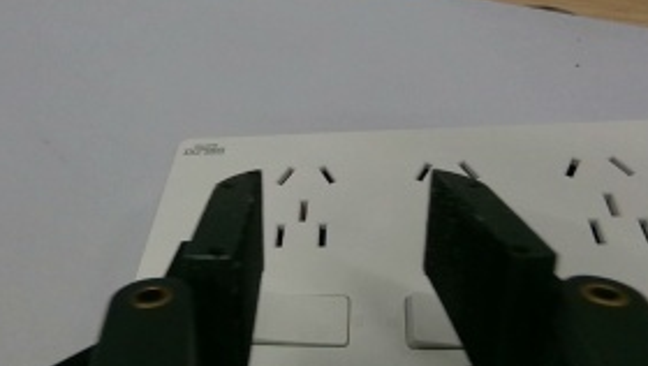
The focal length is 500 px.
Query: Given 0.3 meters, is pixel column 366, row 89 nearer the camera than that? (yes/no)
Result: Yes.
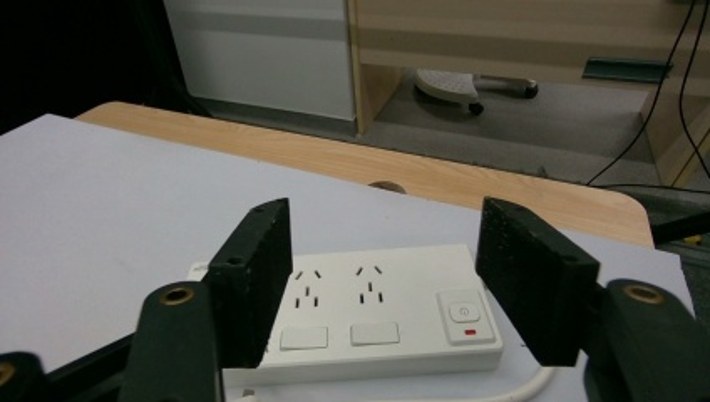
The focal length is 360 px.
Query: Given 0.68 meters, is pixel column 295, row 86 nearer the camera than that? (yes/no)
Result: No.
